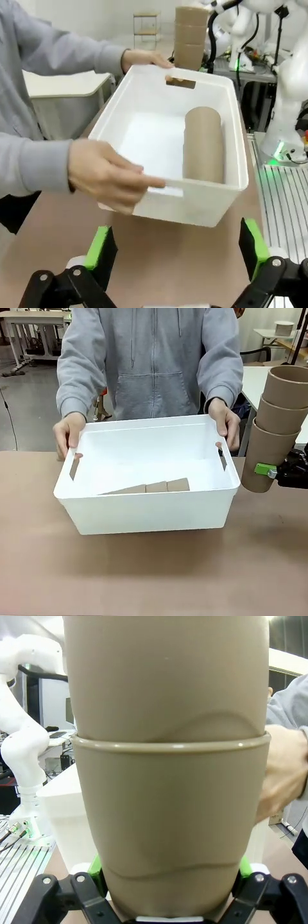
sensor-to-red button at <307, 135> distance	90.1 cm
depth of the point at <165, 116>	60.9 cm
camera range to the point at <292, 210>	69.9 cm
depth offset the point at <303, 58> relative to the point at <198, 14>	12.4 cm
camera-to-point at <258, 110> distance	235.0 cm
distance from camera to the point at <262, 152>	93.2 cm
the point at <103, 191> distance from lens	28.9 cm
